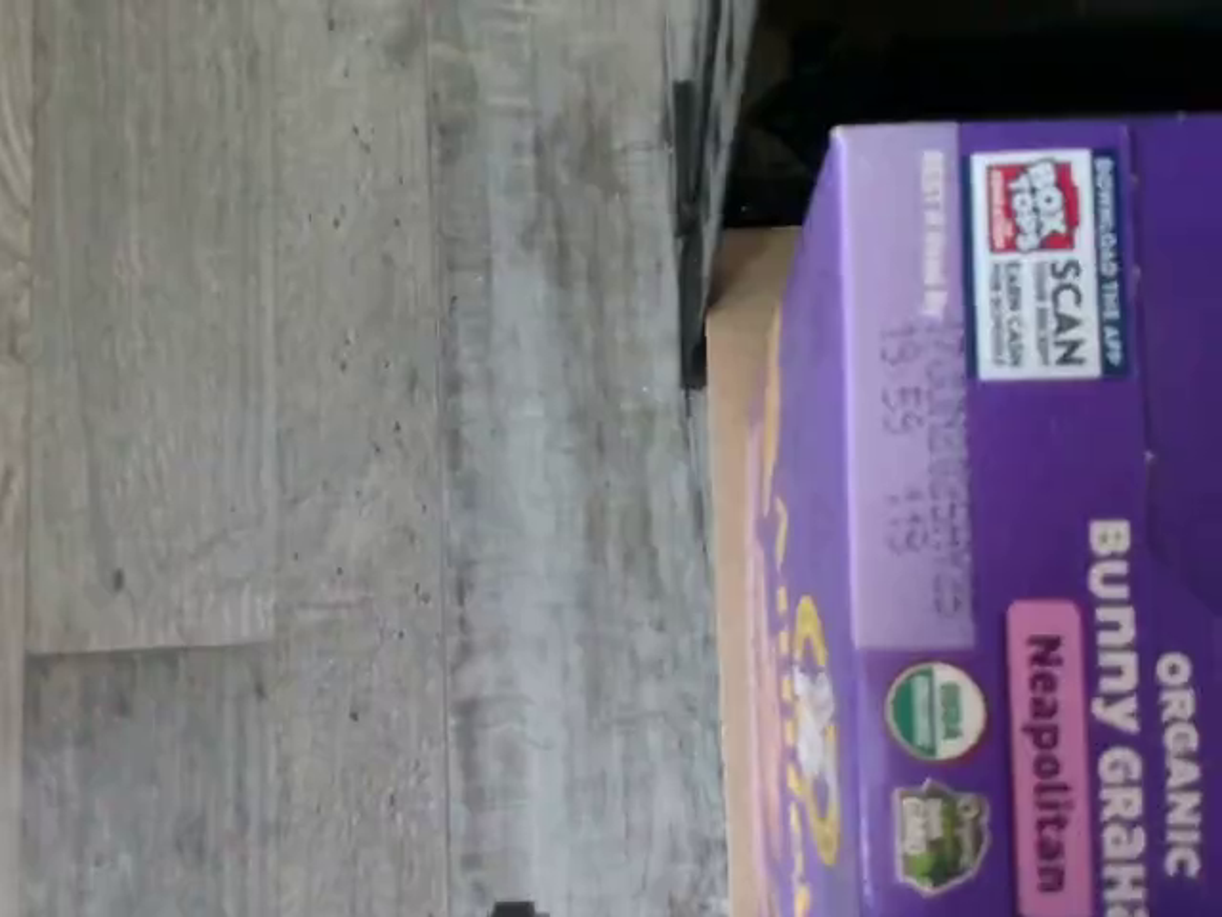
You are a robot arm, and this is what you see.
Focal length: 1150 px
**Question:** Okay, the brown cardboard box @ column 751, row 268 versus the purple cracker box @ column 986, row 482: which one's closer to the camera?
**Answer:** purple cracker box

